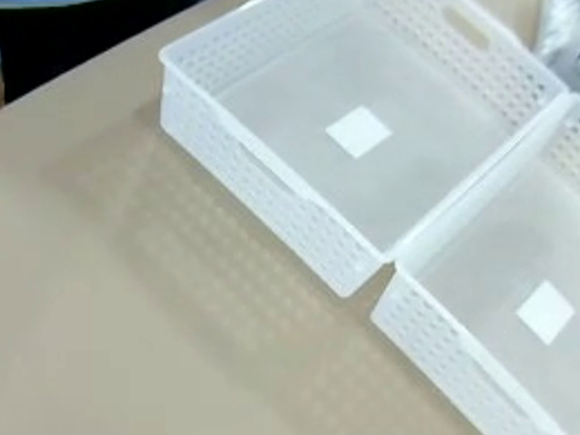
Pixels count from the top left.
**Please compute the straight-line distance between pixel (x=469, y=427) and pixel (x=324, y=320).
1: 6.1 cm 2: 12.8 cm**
2

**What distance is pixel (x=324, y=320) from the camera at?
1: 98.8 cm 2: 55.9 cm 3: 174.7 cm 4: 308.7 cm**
2

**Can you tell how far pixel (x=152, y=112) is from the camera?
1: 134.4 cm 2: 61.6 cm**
2

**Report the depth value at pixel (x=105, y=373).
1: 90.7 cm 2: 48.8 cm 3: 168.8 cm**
2

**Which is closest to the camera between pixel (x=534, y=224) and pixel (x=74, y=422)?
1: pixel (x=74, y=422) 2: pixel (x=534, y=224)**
1

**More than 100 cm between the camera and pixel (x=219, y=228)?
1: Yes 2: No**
2

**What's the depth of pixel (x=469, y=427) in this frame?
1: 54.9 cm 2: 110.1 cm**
1

